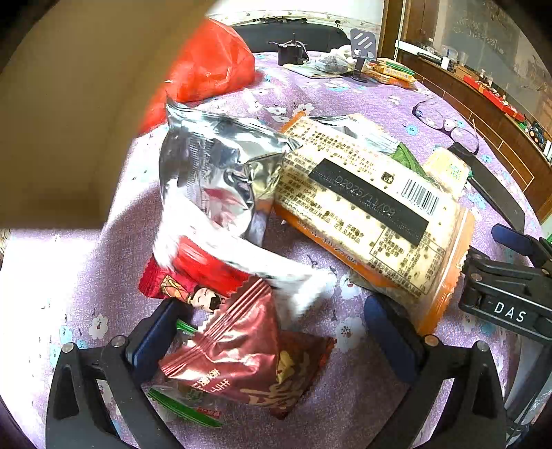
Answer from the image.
Question: What distance is the dark red snack packet seen at column 251, row 359 from the camera at?
Answer: 6.4 centimetres.

Question: depth of the big orange cracker pack seen at column 376, row 220
Answer: 8.4 centimetres.

Question: Compute the depth of the crumpled silver foil bag seen at column 213, row 172 in camera coordinates.
Answer: 7.9 centimetres.

Question: Could you estimate how far point column 443, row 303 is from the camera?
Answer: 7.1 centimetres.

Question: the depth at point column 442, row 126?
Answer: 25.0 centimetres.

